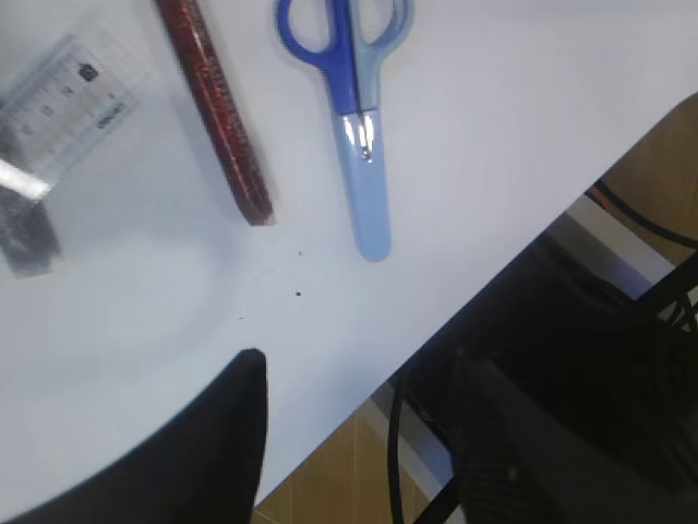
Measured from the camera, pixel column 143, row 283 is 9.1 in away.
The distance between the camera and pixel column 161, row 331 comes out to 9.4 in.
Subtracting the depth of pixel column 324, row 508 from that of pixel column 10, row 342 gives -45.6 in.
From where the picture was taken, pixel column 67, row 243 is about 8.7 in away.
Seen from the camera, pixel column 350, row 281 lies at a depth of 9.9 in.
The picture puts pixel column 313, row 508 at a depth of 54.3 in.
